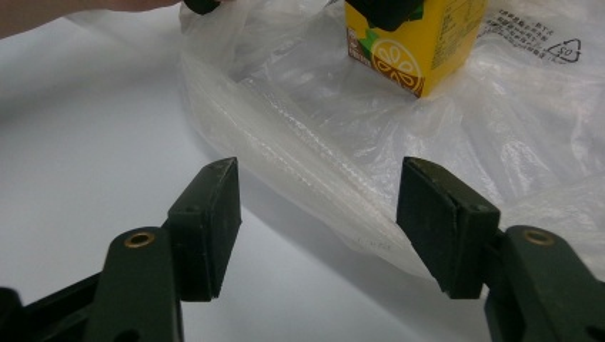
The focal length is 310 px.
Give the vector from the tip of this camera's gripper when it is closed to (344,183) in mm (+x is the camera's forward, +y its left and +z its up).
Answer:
(56, -14, 0)

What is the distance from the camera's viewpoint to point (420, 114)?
0.583 ft

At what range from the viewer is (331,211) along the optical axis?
0.532ft

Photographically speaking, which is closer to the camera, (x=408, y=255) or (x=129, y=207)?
(x=408, y=255)

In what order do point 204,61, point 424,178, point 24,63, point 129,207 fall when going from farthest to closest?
1. point 24,63
2. point 204,61
3. point 129,207
4. point 424,178

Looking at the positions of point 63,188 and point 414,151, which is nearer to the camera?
point 414,151

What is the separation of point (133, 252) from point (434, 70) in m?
0.163

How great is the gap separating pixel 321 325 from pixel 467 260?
0.279 feet

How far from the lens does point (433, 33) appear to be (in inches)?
5.63

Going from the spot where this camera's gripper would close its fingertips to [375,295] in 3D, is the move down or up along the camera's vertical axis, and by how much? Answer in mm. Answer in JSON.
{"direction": "down", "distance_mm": 49}

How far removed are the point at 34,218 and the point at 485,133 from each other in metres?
0.281

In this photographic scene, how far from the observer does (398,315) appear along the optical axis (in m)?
0.132

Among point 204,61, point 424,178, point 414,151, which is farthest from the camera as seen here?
point 204,61

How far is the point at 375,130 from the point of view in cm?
17.9

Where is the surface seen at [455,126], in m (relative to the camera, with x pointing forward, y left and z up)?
(0.170, -0.084, 0.025)

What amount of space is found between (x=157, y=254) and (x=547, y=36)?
232 mm

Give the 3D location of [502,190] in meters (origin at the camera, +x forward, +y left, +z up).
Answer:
(0.147, -0.096, -0.009)

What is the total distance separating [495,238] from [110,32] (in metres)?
0.359

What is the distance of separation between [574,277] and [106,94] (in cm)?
29.9

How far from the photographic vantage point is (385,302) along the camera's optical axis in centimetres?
13.6

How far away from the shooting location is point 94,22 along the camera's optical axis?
0.315 metres

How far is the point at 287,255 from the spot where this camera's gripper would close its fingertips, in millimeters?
59

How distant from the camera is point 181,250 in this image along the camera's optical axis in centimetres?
7.0

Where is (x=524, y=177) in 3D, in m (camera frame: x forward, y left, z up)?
(0.147, -0.107, -0.003)

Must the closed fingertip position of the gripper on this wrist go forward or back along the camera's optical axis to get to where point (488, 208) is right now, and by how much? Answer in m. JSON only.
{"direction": "back", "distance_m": 0.041}

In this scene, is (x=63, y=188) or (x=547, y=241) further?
(x=63, y=188)

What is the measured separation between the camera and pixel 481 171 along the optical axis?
6.05 inches
